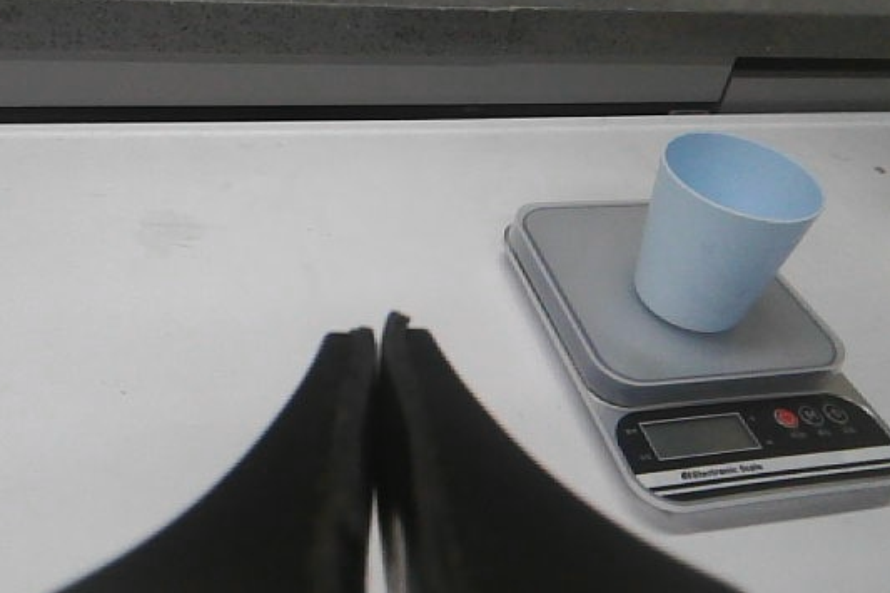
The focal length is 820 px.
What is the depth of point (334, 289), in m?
0.477
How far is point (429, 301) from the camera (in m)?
0.478
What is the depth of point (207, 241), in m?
0.501
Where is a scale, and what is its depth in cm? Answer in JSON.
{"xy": [743, 415], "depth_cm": 40.5}
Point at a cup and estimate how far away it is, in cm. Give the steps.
Position in the image: (750, 186)
Opposite edges: (693, 329), (755, 142)
Apparent span = sqrt((755 - 693)**2 + (329 - 142)**2) = 197 px
Real span ~ 10.2 cm
Depth = focal length * real span / apparent span = 820 * 10.2 / 197 = 42.5 cm
